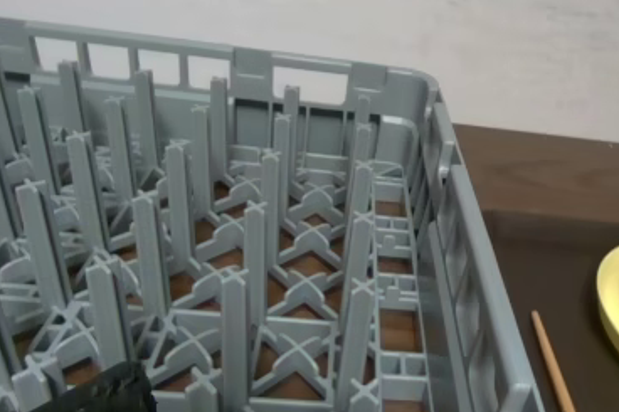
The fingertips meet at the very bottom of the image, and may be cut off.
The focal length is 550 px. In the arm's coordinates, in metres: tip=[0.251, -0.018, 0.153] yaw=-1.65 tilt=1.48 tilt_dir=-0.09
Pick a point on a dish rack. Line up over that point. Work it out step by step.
Dish rack: pixel (219, 229)
Spot straight below the gripper: below the image
Offset right in the image ~ -0.093 m
Offset up in the image ~ 0.233 m
Image right, in the arm's axes = (cos(yaw), sin(yaw)) = (cos(-1.65), sin(-1.65)) = (-0.079, -0.997)
Image up, in the arm's axes = (-sin(yaw), cos(yaw)) = (0.997, -0.079)
Move = offset right * image right + offset up * image up = -0.093 * (-0.079, -0.997) + 0.233 * (0.997, -0.079) = (0.240, 0.074) m
Target = tip + move = (0.251, -0.018) + (0.240, 0.074) = (0.491, 0.056) m
Length of the move = sqrt(0.240**2 + 0.074**2) = 0.251 m
Lined up already (within 0.02 m)? 0.251 >= 0.02, so no
